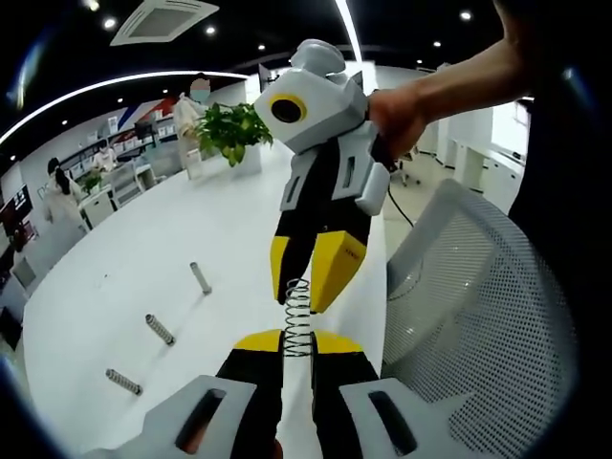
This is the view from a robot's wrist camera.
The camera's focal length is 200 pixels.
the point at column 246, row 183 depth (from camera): 71.2 centimeters
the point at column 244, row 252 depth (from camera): 36.5 centimeters
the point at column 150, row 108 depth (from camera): 342.8 centimeters
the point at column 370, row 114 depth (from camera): 14.2 centimeters
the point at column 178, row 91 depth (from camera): 391.4 centimeters
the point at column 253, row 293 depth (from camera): 28.3 centimeters
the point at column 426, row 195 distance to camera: 247.7 centimeters
